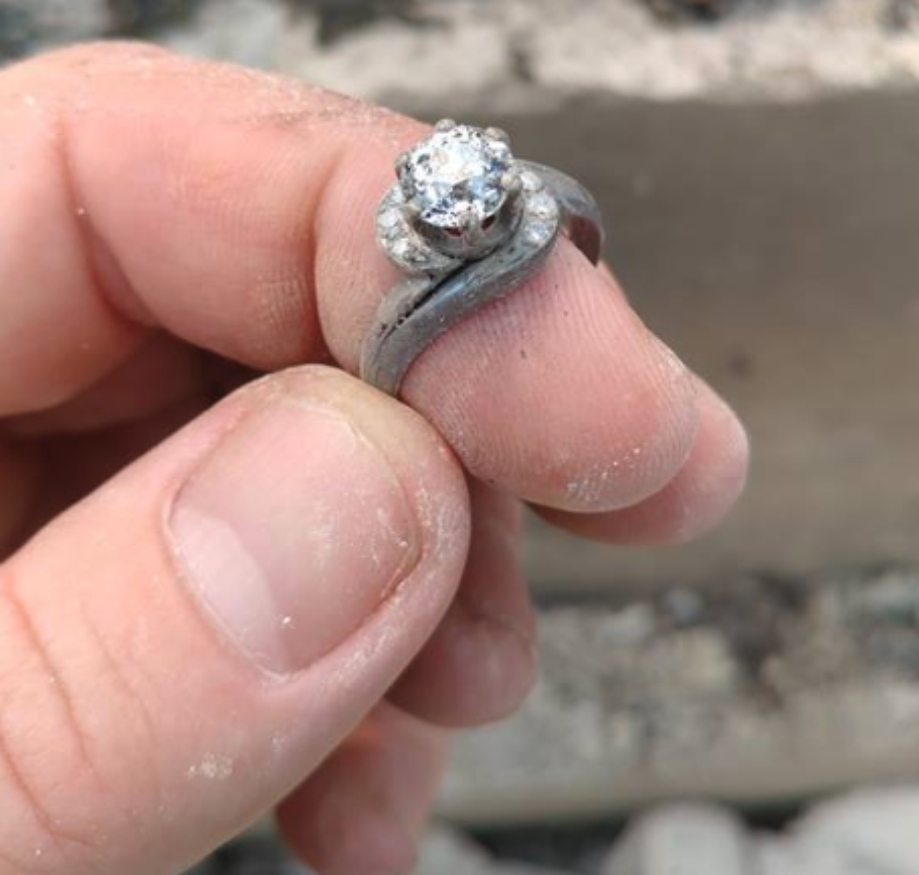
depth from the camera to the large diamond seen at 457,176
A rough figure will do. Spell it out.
one hundred twenty-one millimetres
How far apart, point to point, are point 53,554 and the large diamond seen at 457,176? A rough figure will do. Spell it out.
thirty-six millimetres
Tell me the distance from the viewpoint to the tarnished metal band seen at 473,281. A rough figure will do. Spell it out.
one hundred twenty-five millimetres
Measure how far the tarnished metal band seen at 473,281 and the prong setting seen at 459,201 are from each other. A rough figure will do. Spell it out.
seven millimetres
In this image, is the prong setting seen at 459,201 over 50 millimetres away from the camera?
yes
